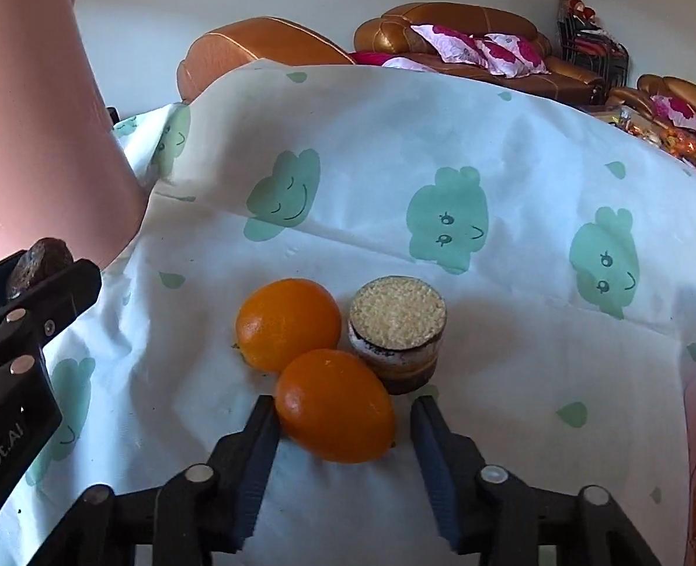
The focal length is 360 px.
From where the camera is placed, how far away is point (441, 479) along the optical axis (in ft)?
0.262

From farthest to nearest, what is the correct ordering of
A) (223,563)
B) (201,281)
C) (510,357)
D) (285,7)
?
(285,7)
(201,281)
(510,357)
(223,563)

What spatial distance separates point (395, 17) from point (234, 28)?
154.4 cm

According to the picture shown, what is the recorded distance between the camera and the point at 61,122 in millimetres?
141

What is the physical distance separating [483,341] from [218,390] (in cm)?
11.0

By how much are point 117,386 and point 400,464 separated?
0.389 feet

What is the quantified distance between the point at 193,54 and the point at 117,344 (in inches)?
58.48

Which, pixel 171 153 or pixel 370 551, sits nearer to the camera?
pixel 370 551

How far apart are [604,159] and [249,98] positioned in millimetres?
227

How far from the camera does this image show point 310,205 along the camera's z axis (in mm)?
203

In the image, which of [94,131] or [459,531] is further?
[94,131]

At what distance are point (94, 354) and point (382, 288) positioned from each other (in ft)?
0.452

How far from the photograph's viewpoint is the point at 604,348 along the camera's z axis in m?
0.131

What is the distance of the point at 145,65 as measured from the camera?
1.492 metres

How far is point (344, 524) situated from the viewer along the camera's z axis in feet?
0.316

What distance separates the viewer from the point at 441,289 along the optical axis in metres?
0.160

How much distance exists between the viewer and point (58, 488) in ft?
0.298

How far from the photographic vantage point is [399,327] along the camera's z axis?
116 mm

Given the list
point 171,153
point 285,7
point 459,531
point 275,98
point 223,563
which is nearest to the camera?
point 459,531

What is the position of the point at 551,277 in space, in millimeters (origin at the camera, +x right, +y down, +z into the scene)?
(102, -4, 160)

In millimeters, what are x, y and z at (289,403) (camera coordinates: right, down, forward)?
(-18, 36, 103)

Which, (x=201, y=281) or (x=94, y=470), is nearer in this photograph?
(x=94, y=470)

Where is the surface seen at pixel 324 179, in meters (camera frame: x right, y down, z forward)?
(-0.013, -0.060, 0.201)
